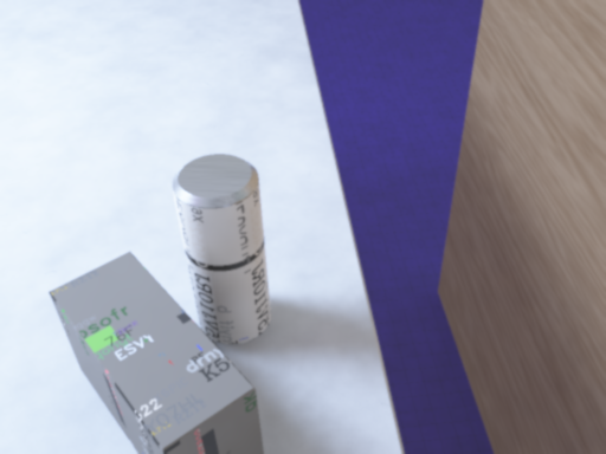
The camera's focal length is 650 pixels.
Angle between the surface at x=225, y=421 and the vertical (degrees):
0
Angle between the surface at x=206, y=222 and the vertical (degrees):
0
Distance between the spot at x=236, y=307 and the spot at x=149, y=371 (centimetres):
10
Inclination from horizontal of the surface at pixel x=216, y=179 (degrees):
0
